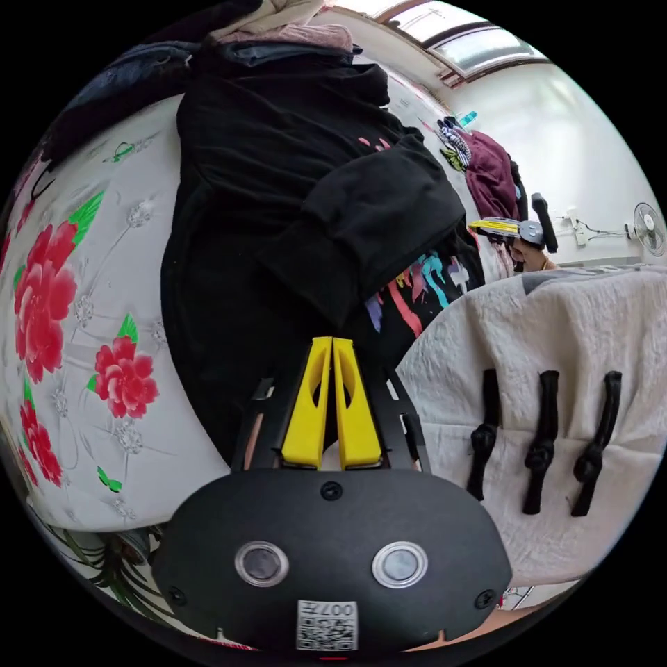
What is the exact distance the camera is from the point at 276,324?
0.635 feet

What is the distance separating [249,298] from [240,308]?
0.045ft

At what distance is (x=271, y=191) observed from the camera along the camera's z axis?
0.18 meters

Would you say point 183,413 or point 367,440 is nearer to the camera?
point 367,440

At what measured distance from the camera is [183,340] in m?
0.15

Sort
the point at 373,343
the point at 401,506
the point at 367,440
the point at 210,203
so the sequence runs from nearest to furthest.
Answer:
the point at 401,506 < the point at 367,440 < the point at 210,203 < the point at 373,343

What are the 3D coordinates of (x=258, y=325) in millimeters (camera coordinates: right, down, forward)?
(-77, -13, 186)

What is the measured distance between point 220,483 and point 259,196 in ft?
0.80

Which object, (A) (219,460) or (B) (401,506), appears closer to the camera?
(B) (401,506)

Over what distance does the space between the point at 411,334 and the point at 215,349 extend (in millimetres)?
256

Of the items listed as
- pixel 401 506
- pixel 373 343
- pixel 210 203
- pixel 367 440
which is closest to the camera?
pixel 401 506

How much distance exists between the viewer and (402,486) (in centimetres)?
4.6

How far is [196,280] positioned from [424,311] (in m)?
0.32

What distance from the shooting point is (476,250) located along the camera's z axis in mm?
433

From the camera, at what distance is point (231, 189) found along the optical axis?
156mm

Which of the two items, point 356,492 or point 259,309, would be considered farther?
point 259,309

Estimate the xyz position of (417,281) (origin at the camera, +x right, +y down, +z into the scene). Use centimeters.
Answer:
(13.6, -9.5, 30.2)

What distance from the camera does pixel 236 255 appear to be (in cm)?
17.5

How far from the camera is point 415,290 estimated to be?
11.65 inches

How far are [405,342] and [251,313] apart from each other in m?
0.21

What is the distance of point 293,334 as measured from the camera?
0.20 metres

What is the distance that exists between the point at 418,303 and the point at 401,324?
0.187 feet

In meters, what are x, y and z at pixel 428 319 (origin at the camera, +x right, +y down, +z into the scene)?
(0.152, -0.031, 0.300)
